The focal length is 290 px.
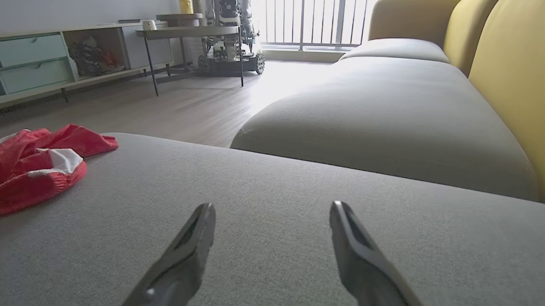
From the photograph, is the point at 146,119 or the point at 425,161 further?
the point at 146,119

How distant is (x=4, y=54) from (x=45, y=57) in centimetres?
23.0

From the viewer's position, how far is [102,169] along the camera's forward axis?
0.353m

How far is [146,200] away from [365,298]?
0.843 feet

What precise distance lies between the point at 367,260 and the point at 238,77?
2810 millimetres

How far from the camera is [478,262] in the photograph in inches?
8.03

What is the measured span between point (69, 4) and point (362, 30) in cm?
277.9

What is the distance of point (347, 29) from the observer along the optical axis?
332.6 centimetres

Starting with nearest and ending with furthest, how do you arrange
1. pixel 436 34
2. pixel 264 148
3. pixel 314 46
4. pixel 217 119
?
pixel 264 148, pixel 217 119, pixel 436 34, pixel 314 46

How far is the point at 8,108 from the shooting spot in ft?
6.458

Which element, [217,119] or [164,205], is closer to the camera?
[164,205]

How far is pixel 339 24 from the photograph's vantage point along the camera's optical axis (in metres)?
3.337

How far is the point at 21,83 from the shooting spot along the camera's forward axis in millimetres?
1658

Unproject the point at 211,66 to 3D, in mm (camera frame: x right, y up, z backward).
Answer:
(-591, 840, -2843)

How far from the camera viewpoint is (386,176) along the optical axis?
1.069 feet

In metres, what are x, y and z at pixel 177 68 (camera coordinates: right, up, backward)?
(-0.931, 0.828, -2.869)

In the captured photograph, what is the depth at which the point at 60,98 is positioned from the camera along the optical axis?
2.235 metres
